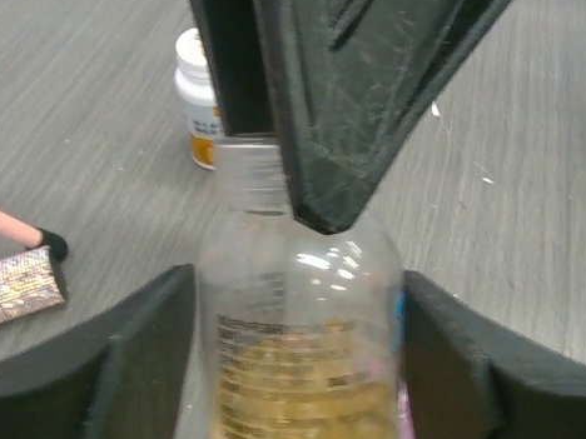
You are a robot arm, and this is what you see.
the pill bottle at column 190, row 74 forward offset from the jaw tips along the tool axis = 22.2 centimeters
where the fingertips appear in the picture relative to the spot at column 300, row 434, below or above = above
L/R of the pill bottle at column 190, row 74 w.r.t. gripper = left
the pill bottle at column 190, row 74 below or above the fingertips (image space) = above
